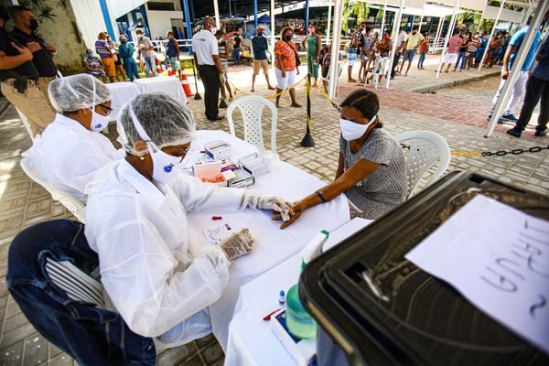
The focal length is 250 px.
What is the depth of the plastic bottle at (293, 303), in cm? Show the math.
Edge pixels: (322, 230), (308, 340)
True span ≈ 35.7 cm
Span in the image = √((322 - 308)² + (340 - 230)²) = 111 px
Distance from the camera = focal length · true span / span in the image = 250 · 35.7 / 111 = 80.4 cm
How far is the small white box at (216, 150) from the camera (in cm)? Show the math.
Edge pixels: (204, 150), (232, 150)
True span ≈ 25.8 cm
Span in the image = 232 - 204 = 28 px
Distance from the camera = focal length · true span / span in the image = 250 · 25.8 / 28 = 230.4 cm
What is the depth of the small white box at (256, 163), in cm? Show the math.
Edge pixels: (239, 164), (270, 164)
True span ≈ 26.0 cm
Span in the image = 270 - 239 = 31 px
Distance from the camera = focal length · true span / span in the image = 250 · 26.0 / 31 = 209.7 cm
